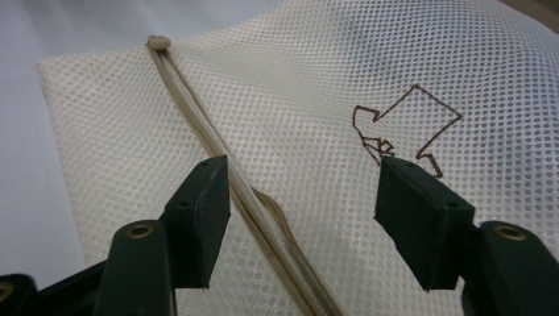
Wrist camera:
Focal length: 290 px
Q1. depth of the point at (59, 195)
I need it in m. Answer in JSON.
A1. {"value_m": 0.140}

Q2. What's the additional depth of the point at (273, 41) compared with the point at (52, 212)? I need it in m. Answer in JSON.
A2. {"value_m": 0.097}

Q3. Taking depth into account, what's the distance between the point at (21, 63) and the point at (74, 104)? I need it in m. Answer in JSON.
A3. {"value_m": 0.046}

